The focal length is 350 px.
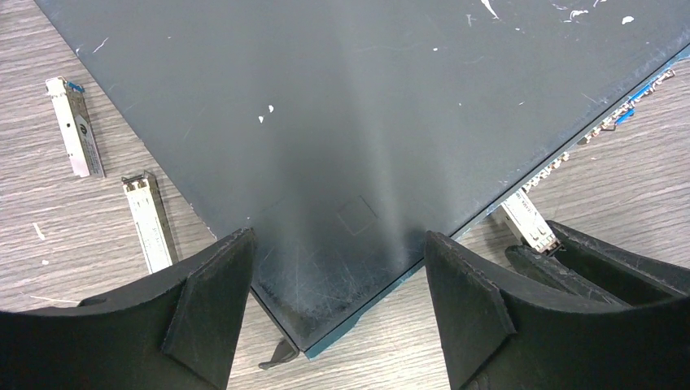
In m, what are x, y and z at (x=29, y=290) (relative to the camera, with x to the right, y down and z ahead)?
(-0.174, 0.051, 0.191)

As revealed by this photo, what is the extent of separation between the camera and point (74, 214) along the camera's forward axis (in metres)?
0.195

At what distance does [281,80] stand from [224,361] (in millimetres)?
115

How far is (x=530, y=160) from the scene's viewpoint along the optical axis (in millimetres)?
158

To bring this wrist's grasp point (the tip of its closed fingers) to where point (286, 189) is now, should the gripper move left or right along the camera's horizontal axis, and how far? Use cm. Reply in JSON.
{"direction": "left", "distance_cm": 2.3}

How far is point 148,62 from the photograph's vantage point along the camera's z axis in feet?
0.514

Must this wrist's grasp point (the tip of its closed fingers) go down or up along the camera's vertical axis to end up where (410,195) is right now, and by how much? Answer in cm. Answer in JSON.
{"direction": "up", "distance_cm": 1.9}

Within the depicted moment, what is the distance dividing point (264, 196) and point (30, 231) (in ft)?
0.482

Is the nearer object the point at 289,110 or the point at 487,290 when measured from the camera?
the point at 487,290

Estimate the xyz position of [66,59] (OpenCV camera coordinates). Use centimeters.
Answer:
(-16.1, -7.9, 20.0)

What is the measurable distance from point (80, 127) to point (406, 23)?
179 millimetres

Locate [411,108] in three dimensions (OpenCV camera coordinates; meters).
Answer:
(0.030, -0.040, 0.158)

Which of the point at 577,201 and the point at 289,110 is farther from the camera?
the point at 577,201

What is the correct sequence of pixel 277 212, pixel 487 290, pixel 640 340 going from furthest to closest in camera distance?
1. pixel 277 212
2. pixel 487 290
3. pixel 640 340

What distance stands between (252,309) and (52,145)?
14.7cm

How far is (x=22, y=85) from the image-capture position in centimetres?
19.9

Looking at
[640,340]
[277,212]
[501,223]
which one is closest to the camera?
[640,340]

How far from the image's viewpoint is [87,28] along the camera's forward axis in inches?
6.19

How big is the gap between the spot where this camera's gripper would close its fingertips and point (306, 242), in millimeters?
15

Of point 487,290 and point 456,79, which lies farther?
point 456,79

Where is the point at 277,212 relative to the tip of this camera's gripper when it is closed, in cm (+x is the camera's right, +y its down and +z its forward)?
(-2.7, -1.1, 0.4)

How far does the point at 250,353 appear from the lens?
191 mm

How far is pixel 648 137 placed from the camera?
20.3cm

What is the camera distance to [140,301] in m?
0.073

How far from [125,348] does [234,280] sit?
0.061 m

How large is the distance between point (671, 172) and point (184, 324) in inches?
10.28

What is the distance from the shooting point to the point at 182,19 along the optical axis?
0.158 m
